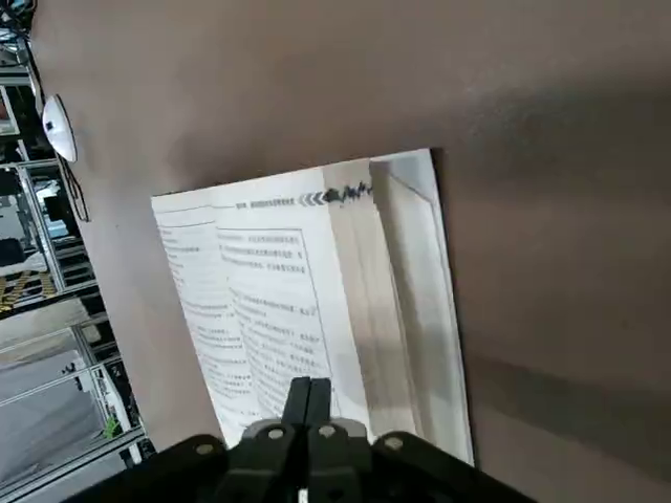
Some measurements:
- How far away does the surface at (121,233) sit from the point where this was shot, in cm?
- 70.2 centimeters
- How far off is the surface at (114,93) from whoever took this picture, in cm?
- 47.9 centimeters
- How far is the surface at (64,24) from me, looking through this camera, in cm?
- 59.4 centimeters
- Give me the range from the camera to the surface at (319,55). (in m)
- 0.185 meters
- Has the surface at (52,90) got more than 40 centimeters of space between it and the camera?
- yes
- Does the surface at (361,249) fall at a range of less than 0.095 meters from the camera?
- no
